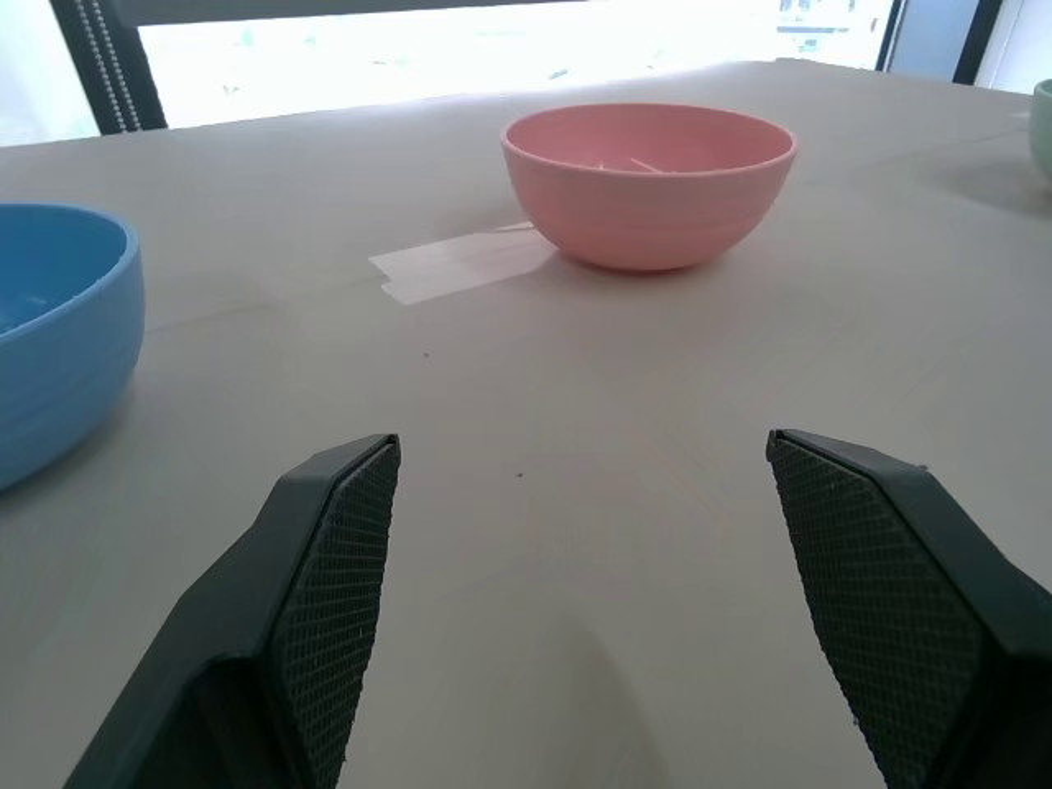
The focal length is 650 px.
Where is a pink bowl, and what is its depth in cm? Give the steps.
Position in the image: (633, 188)
Edge pixels: (515, 187), (779, 187)
Size in the image = 779 − 515 = 264 px
Physical size ≈ 12.0 cm
Distance from the camera = focal length × physical size ÷ size in the image = 650 × 12.0 ÷ 264 = 29.5 cm
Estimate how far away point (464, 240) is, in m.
0.355
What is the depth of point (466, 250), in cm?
34.2
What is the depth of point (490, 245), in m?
0.347
